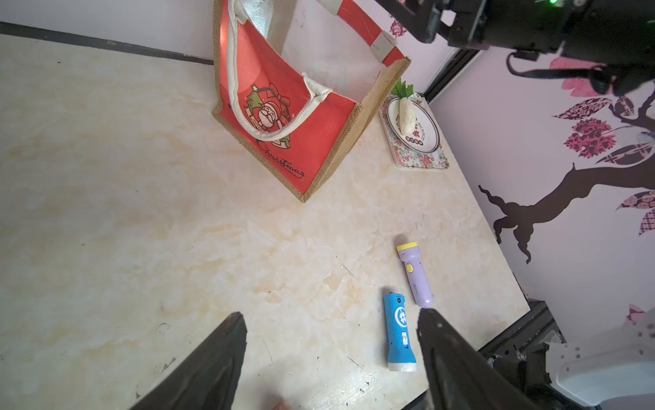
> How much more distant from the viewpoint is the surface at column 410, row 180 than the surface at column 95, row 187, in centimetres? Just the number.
30.2
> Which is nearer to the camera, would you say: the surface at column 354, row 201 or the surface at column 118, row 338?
surface at column 118, row 338
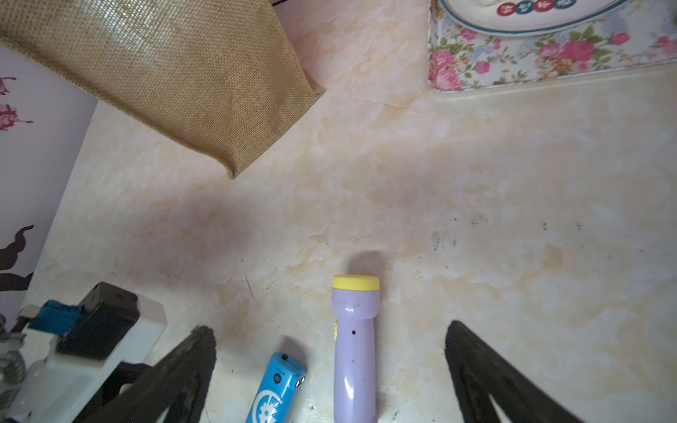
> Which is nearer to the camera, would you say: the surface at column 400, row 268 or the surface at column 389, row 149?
surface at column 400, row 268
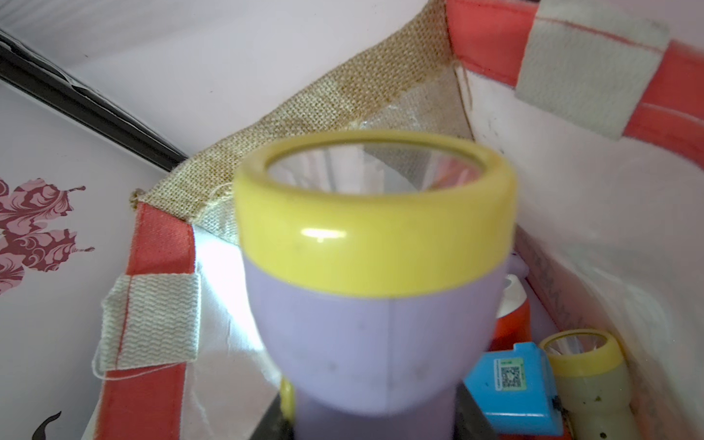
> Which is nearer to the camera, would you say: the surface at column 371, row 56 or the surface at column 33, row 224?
surface at column 371, row 56
